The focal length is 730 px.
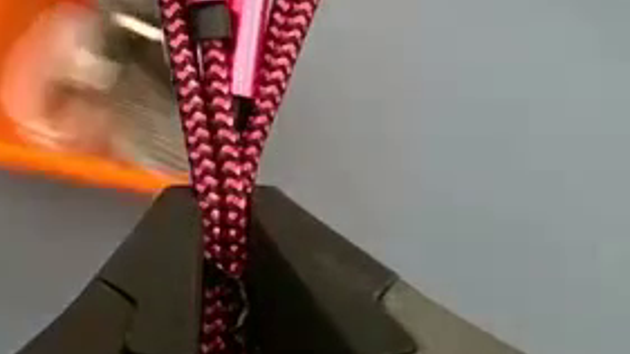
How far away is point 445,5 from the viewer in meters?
0.298

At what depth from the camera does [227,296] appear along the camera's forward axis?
0.095m

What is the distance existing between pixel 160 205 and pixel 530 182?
199 mm

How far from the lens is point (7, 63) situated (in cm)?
26.8

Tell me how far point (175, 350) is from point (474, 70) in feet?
0.794

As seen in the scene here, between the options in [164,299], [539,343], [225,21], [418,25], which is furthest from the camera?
[418,25]

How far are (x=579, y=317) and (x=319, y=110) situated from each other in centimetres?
10.8

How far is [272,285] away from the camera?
87mm

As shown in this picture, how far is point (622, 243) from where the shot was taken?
0.877 feet

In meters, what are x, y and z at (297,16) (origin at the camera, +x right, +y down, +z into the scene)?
(-0.003, -0.023, 0.106)

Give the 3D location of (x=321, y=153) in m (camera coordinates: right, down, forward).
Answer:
(0.001, -0.009, 0.274)

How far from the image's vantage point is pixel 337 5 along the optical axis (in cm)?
29.7

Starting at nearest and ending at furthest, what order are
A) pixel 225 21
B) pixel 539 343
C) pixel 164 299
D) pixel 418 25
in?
pixel 164 299 → pixel 225 21 → pixel 539 343 → pixel 418 25

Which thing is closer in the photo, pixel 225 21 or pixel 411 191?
pixel 225 21

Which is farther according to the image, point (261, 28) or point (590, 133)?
point (590, 133)

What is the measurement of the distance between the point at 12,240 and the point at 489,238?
0.550 ft

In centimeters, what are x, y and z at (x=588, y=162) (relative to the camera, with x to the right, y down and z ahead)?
(9.2, -0.6, 27.7)

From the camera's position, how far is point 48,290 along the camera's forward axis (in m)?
0.250

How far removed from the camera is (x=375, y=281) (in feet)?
0.264

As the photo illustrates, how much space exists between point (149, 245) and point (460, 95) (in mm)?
216

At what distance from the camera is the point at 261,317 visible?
0.304 ft

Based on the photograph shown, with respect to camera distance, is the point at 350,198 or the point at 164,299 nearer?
the point at 164,299

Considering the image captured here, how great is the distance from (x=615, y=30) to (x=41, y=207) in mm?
225
